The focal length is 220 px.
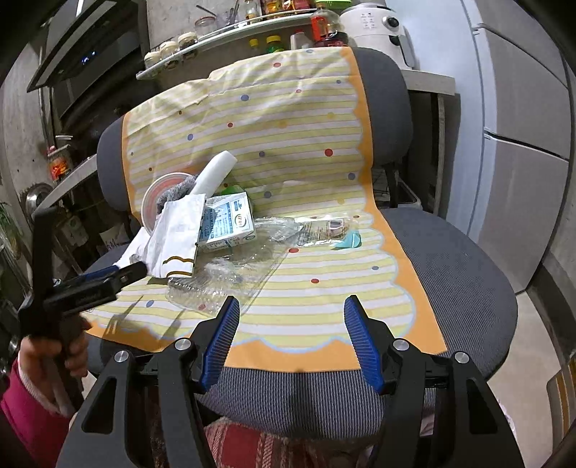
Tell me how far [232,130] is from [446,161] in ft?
1.974

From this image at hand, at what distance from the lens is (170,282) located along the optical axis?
10.78 inches

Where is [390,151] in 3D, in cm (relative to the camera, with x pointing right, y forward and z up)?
(19.6, 37.4, 18.3)

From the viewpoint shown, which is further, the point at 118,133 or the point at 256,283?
the point at 118,133

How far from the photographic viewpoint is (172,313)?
0.245 meters

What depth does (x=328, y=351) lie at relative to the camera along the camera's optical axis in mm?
185

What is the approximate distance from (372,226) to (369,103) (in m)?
0.237

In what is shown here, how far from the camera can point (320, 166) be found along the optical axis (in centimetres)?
39.9

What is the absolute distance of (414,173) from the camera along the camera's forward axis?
2.142 ft

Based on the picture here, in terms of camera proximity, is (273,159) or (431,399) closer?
(431,399)

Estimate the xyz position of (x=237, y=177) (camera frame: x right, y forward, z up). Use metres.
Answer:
(-0.103, 0.411, 0.133)

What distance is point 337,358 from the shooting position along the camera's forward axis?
0.178 meters

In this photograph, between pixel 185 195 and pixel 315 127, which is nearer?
pixel 185 195

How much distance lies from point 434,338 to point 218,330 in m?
0.194

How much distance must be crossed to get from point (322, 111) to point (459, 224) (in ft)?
1.631

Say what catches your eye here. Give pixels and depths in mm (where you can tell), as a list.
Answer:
- flat clear wrapper (323,230)
- round tub (158,201): 329 mm
- striped cloth (306,252): 327 mm
- blue-and-white carton (226,219): 300 mm
- grey chair (450,259): 239 mm

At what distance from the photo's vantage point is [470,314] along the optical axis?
0.555 feet

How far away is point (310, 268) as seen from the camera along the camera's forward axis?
293mm
